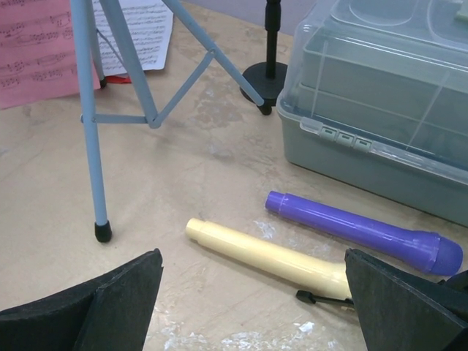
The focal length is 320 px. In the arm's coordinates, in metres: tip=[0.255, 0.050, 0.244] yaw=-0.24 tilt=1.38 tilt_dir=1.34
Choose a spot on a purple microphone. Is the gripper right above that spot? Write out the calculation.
Purple microphone: pixel (421, 248)
Spot straight below the gripper: (258, 347)
Offset right in the picture ≈ 0.183 m
Offset up in the picture ≈ 0.090 m
Picture right, in the arm's axes = (cos(yaw), sin(yaw)) = (cos(-0.24), sin(-0.24)) = (0.971, -0.238)
Picture up, in the arm's axes = (-sin(yaw), cos(yaw)) = (0.238, 0.971)
Move = offset right * picture right + offset up * picture up = 0.183 * (0.971, -0.238) + 0.090 * (0.238, 0.971) = (0.199, 0.044) m
Goal = tip + move = (0.255, 0.050) + (0.199, 0.044) = (0.454, 0.094) m
Length of the move = sqrt(0.199^2 + 0.044^2) = 0.204 m
Lined up (within 0.02 m)? 0.204 >= 0.02, so no
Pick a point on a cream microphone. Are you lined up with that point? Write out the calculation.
Cream microphone: pixel (317, 274)
Spot straight below the gripper: (258, 347)
Offset right in the picture ≈ 0.064 m
Offset up in the picture ≈ 0.064 m
Picture right, in the arm's axes = (cos(yaw), sin(yaw)) = (cos(-0.24), sin(-0.24)) = (0.971, -0.238)
Picture up, in the arm's axes = (-sin(yaw), cos(yaw)) = (0.238, 0.971)
Move = offset right * picture right + offset up * picture up = 0.064 * (0.971, -0.238) + 0.064 * (0.238, 0.971) = (0.077, 0.047) m
Goal = tip + move = (0.255, 0.050) + (0.077, 0.047) = (0.332, 0.097) m
Length of the move = sqrt(0.077^2 + 0.047^2) = 0.090 m
Lined up (within 0.02 m)? 0.090 >= 0.02, so no
